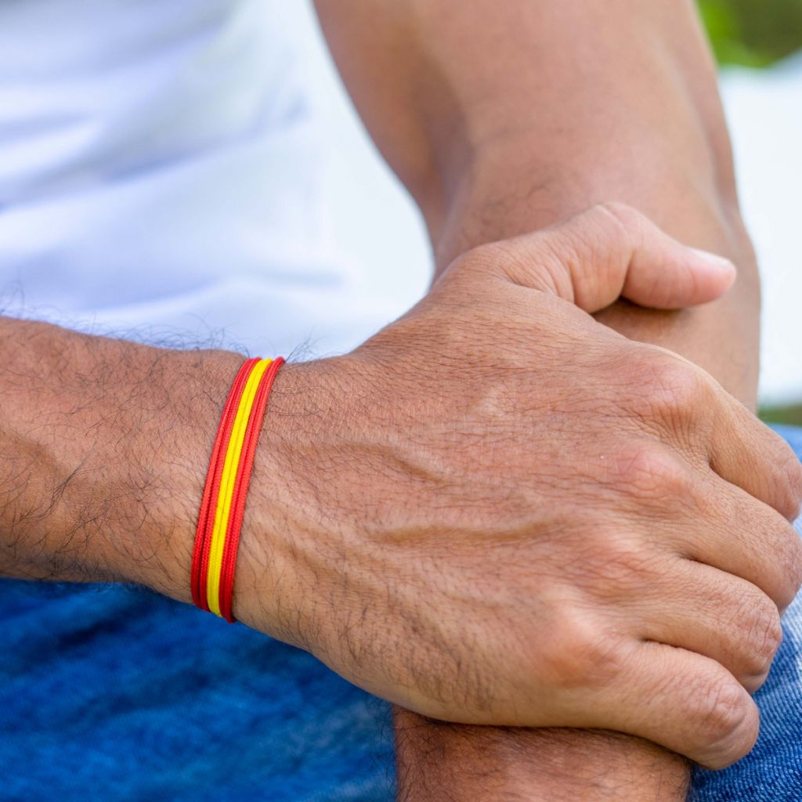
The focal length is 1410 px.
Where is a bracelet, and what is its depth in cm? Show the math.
Position in the image: (229, 487)
Edges: (204, 609), (255, 359)
Size in the image = sqrt((255 - 204)^2 + (609 - 359)^2) = 255 px
Real size ≈ 6.3 cm
Depth = focal length * real size / size in the image = 1410 * 6.3 / 255 = 34.8 cm
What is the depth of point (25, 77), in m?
0.448
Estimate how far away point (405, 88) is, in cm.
46.4
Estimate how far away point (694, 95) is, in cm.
45.3
